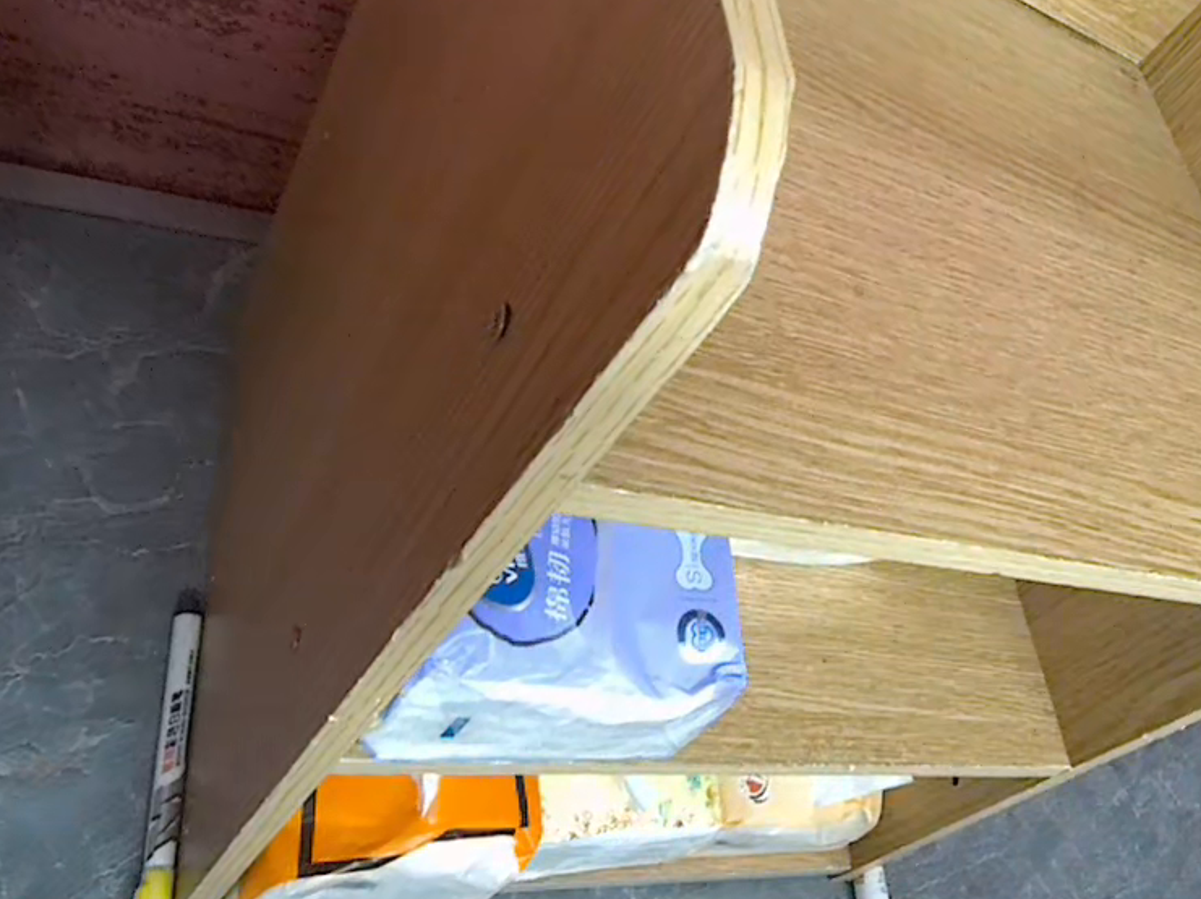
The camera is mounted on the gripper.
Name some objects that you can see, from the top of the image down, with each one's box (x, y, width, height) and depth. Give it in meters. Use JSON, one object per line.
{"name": "white plastic package", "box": [363, 515, 384, 253], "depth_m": 0.299}
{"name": "wooden shelf", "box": [457, 560, 611, 216], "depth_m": 0.423}

